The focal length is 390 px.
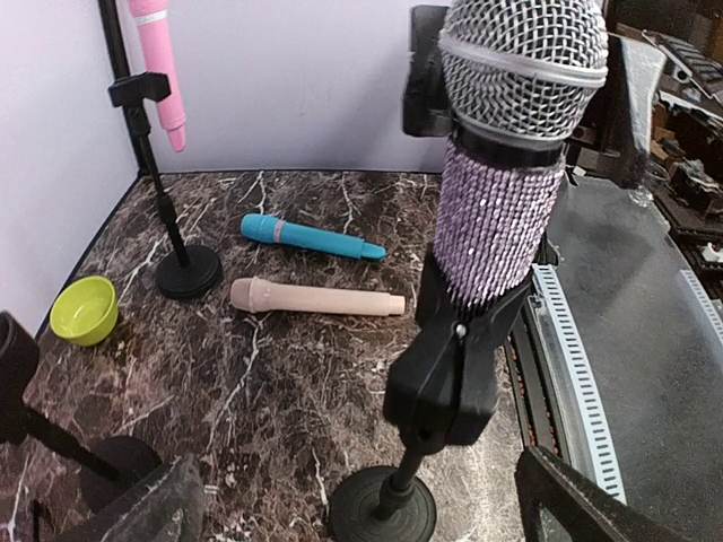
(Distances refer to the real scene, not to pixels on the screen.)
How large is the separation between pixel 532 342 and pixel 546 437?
141 millimetres

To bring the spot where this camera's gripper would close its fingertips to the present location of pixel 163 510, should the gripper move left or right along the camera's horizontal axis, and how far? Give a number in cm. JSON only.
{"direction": "left", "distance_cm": 4.5}

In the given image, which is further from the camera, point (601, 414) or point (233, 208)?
point (233, 208)

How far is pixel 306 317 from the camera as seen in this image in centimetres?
52.3

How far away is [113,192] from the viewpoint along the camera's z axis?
0.724 metres

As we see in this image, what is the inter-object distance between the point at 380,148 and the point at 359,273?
1.230 feet

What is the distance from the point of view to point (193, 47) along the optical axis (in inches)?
26.02

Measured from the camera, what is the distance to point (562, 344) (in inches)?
19.04

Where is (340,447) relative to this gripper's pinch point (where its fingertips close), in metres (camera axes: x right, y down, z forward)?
(-0.015, 0.138, 0.305)

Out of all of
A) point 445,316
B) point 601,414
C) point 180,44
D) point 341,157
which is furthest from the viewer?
point 341,157

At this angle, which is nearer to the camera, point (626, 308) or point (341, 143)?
point (626, 308)

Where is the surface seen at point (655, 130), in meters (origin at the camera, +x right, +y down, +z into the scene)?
(2.712, -1.272, 2.562)

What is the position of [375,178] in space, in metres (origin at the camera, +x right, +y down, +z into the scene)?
(0.047, -0.189, 0.765)

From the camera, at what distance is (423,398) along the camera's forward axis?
0.109 meters

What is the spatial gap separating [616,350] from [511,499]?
0.932 ft

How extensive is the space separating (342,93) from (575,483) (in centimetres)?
79.2

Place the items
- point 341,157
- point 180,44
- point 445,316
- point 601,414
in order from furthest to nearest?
point 341,157 → point 180,44 → point 601,414 → point 445,316

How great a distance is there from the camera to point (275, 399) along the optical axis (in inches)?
17.20

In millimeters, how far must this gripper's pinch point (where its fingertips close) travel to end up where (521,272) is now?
85

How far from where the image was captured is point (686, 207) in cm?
215.1

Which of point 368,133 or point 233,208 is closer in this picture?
point 233,208

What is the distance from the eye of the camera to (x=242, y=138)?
0.816 m

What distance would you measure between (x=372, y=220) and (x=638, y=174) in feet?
1.901

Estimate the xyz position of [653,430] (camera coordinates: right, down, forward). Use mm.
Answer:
(403, 211, 380)

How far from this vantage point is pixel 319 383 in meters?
0.454

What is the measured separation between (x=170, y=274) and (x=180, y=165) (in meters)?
0.436

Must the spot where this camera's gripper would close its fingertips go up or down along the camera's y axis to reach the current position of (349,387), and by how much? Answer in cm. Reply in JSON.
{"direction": "down", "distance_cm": 8.3}
